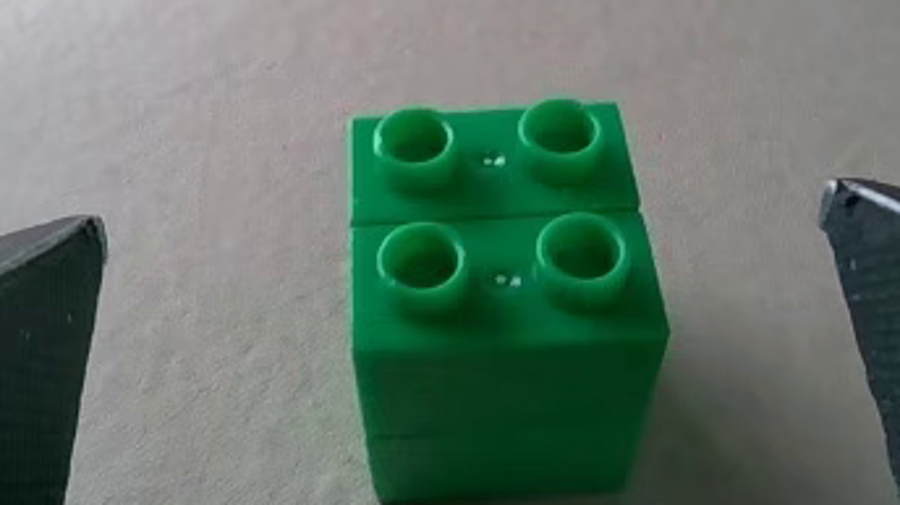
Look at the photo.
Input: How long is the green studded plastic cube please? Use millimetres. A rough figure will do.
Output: 48
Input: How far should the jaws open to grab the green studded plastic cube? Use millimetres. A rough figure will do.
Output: 32
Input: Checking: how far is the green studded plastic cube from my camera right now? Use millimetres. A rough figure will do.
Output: 106
